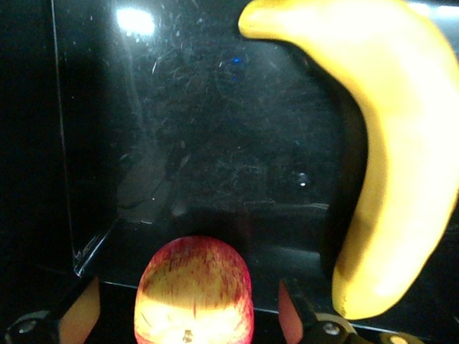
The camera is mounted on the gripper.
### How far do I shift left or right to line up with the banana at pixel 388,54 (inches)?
3.2 in right, more or less.

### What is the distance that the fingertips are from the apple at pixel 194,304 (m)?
0.015 m in a straight line.

